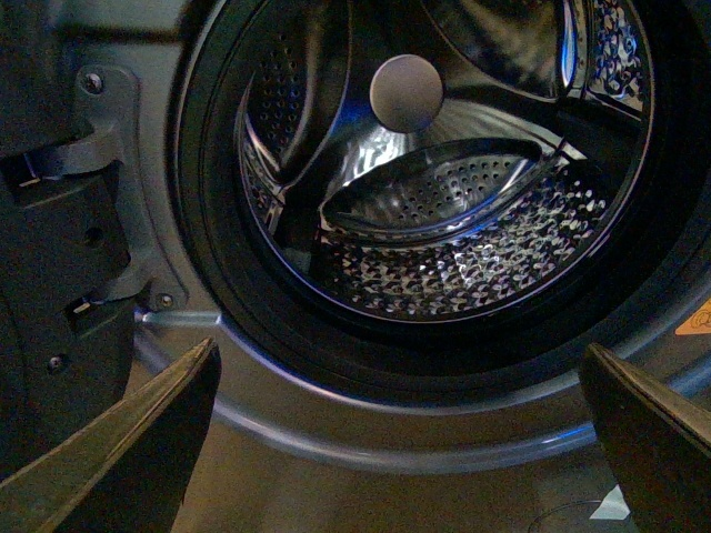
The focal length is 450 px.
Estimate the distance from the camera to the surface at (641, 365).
Looks like 0.353 m.
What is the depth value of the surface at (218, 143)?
I'd say 0.247 m.
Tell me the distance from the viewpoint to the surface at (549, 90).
Approximately 0.666 m.
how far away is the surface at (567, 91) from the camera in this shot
Close to 0.645 m.
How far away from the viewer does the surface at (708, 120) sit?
That's 0.278 m.
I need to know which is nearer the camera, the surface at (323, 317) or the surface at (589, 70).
The surface at (323, 317), it seems.
